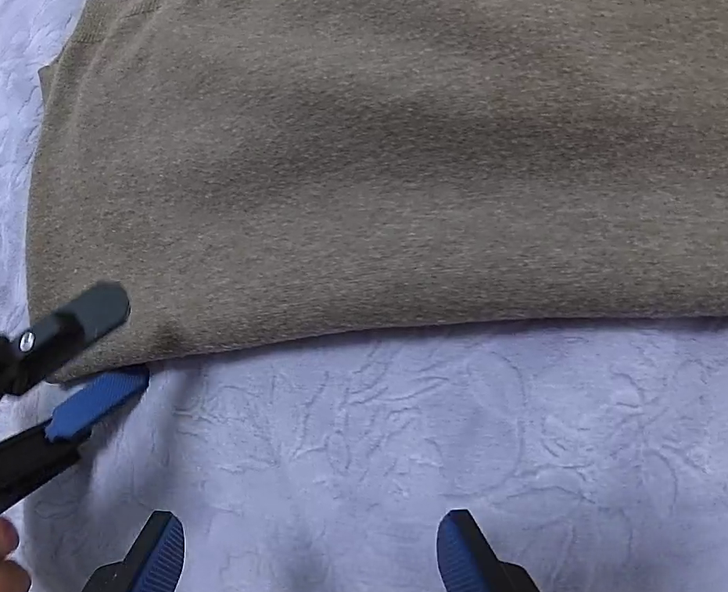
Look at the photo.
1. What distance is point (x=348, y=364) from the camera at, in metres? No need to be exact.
about 0.15 m
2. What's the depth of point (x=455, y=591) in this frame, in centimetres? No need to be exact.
about 9 cm
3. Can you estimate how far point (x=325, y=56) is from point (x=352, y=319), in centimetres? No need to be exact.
about 10 cm
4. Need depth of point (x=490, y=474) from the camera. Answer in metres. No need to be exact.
about 0.13 m
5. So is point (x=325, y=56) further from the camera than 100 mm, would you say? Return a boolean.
true
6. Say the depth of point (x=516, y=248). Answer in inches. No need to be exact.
about 5 in
